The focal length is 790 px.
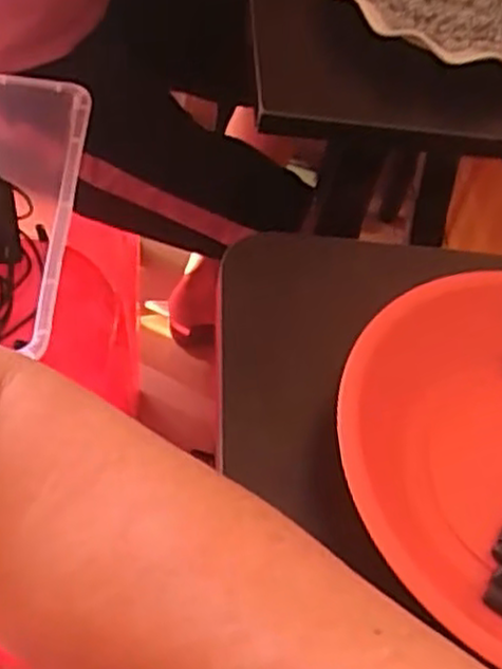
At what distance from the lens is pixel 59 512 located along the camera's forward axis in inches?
9.32

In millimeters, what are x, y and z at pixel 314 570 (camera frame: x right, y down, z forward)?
(19, 70, 231)

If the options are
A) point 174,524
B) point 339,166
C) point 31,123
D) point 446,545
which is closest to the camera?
point 174,524

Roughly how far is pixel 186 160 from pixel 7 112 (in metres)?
0.46

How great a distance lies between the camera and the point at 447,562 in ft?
0.98

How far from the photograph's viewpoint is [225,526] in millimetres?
237

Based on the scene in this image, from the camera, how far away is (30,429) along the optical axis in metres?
0.26

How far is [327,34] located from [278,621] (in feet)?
1.37

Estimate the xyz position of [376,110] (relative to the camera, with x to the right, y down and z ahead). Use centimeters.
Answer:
(8.0, -14.1, 51.6)

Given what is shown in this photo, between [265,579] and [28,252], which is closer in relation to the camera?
[265,579]

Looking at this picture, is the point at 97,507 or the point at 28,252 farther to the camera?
the point at 28,252

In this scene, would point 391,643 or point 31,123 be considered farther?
point 31,123

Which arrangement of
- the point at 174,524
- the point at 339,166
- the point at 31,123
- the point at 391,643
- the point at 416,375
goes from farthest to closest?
the point at 31,123
the point at 339,166
the point at 416,375
the point at 174,524
the point at 391,643

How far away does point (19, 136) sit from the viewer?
0.74 m

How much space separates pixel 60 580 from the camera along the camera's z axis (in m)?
0.23

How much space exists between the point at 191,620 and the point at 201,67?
0.96 m

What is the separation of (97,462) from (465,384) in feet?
0.61

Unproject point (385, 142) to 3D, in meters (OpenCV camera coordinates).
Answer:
(0.082, -0.116, 0.493)

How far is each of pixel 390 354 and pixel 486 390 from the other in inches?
2.22

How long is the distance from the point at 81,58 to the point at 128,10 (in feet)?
0.31

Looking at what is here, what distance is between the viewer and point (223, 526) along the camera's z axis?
0.776 ft

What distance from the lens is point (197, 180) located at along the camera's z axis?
3.879ft

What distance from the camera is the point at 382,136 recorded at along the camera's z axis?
0.49 metres
